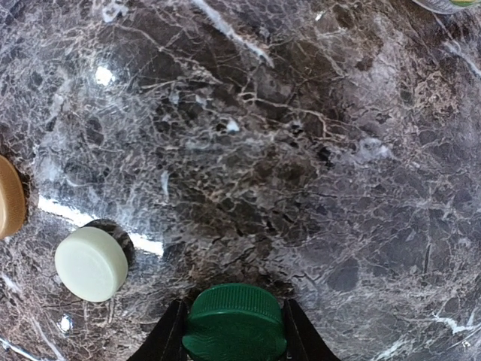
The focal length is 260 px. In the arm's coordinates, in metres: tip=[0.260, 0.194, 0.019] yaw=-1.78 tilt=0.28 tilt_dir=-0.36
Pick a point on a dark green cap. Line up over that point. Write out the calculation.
Dark green cap: at (234, 320)
Going straight down, the gripper lands at: (234, 311)
Error right in the image ≈ 0.000 m
Error up in the image ≈ 0.009 m, ignoring height (the point only appears below the landing spot because of the viewpoint)
Image right, in the arm's axes = (cos(yaw), sin(yaw)) = (cos(-1.78), sin(-1.78)) = (-0.208, -0.978)
Image up, in the arm's axes = (-sin(yaw), cos(yaw)) = (0.978, -0.208)
Move = error right × image right + error up × image up = 0.000 × (-0.208, -0.978) + 0.009 × (0.978, -0.208) = (0.009, -0.002) m
Goal = tip + move = (0.260, 0.194) + (0.009, -0.002) = (0.269, 0.192) m
Distance to move = √(0.009² + (-0.002)²) = 0.009 m
Already lined up (within 0.02 m)? 0.009 < 0.02, so yes
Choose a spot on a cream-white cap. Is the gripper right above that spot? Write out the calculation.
Cream-white cap: at (91, 259)
Going straight down, the gripper lands at: (234, 311)
Error right in the image ≈ -0.054 m
Error up in the image ≈ 0.024 m
Image right, in the arm's axes = (cos(yaw), sin(yaw)) = (cos(-1.78), sin(-1.78)) = (-0.208, -0.978)
Image up, in the arm's axes = (-sin(yaw), cos(yaw)) = (0.978, -0.208)
Move = error right × image right + error up × image up = -0.054 × (-0.208, -0.978) + 0.024 × (0.978, -0.208) = (0.035, 0.048) m
Goal = tip + move = (0.260, 0.194) + (0.035, 0.048) = (0.295, 0.242) m
Distance to move = √(0.035² + 0.048²) = 0.059 m
Lined up (within 0.02 m)? 0.059 ≥ 0.02, so no
